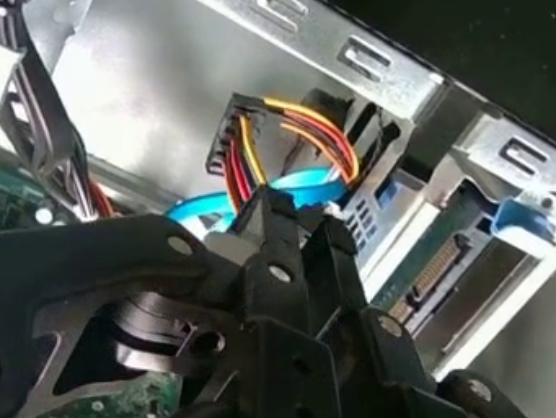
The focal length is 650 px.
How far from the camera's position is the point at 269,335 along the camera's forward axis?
0.09 meters

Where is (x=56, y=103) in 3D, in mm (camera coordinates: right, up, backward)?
(-65, 31, -191)

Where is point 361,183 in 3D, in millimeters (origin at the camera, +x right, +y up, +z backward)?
(30, 9, -242)

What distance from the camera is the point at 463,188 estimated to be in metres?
0.19

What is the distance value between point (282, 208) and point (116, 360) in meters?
0.06

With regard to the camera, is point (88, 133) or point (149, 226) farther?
point (88, 133)

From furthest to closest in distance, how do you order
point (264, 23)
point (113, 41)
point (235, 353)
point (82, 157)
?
point (113, 41) > point (82, 157) > point (264, 23) > point (235, 353)

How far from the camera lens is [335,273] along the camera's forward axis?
0.444 ft

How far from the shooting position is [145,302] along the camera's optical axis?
4.11 inches

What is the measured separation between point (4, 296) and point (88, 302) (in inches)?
0.57

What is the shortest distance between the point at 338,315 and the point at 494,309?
0.09 meters

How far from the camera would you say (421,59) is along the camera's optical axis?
0.467 feet

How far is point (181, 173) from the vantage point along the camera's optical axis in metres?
0.34

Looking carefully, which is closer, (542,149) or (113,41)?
(542,149)

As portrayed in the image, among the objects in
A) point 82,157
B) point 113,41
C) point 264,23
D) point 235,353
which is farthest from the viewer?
point 113,41

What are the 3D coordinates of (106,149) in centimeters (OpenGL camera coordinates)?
(-8.6, 3.0, -32.7)

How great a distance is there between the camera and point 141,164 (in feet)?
1.09

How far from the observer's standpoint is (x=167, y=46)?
1.012 ft

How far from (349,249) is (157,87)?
0.20 meters

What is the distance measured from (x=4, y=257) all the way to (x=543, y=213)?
0.14 metres

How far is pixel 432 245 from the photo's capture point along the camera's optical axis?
7.68 inches
